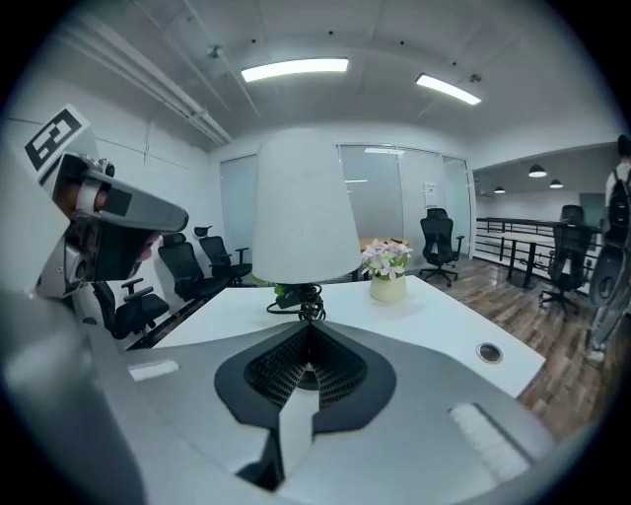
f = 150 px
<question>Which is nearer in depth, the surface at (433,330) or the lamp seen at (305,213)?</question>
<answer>The lamp seen at (305,213)</answer>
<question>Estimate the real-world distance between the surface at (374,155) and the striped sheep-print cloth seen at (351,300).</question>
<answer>Not visible</answer>
